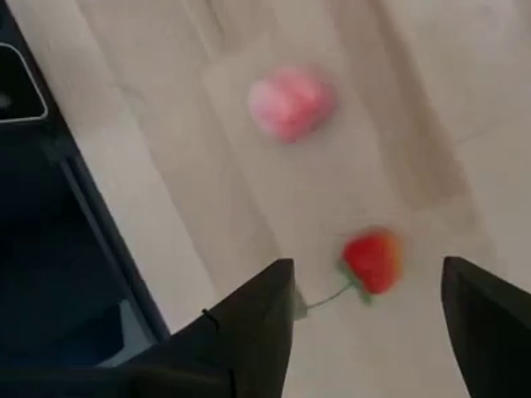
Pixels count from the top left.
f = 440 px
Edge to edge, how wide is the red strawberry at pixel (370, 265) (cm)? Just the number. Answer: 2.8
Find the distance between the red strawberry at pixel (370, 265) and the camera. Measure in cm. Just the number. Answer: 19.2
